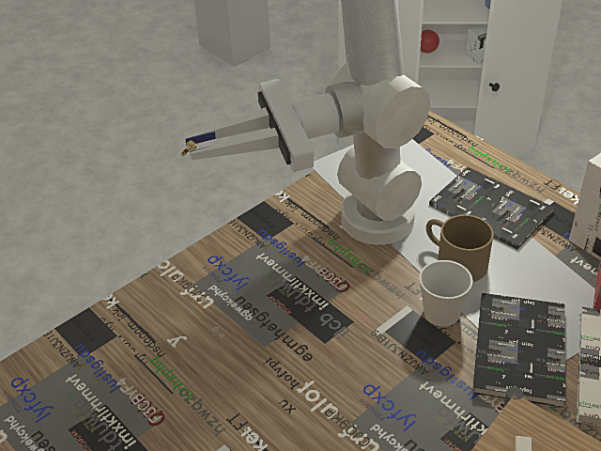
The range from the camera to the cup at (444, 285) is 4.6ft.
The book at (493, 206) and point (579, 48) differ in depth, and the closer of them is the book at (493, 206).
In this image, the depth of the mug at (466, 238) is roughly 4.9ft.
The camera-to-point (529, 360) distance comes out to 4.3ft.
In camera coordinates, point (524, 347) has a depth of 4.3ft.
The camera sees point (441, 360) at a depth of 4.4ft.
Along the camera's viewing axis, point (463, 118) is 10.5ft out.
